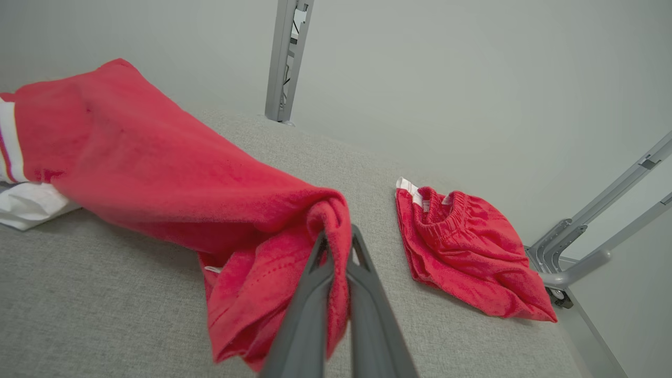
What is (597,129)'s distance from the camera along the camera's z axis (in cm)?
66.0

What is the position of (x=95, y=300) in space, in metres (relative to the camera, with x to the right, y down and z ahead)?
(-0.142, 0.053, 0.147)

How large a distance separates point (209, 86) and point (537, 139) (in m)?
0.87

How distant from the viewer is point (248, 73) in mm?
616

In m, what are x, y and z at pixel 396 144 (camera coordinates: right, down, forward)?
(0.168, -0.182, 0.726)

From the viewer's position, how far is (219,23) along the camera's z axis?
550mm

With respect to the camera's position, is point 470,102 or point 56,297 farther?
point 470,102

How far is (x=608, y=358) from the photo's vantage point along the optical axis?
0.66m

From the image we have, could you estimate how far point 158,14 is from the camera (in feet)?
1.77

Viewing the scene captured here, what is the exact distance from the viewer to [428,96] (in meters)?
0.64

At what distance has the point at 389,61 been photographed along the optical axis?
0.59m

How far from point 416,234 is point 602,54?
27.44 inches

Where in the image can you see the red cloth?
(173, 179)

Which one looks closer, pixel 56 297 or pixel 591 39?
pixel 56 297

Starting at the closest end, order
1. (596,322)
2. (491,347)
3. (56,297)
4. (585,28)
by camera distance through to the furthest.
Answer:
(56,297)
(491,347)
(585,28)
(596,322)

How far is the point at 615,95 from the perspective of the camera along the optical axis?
603mm

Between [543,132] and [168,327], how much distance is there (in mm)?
879

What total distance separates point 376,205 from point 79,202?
257 millimetres
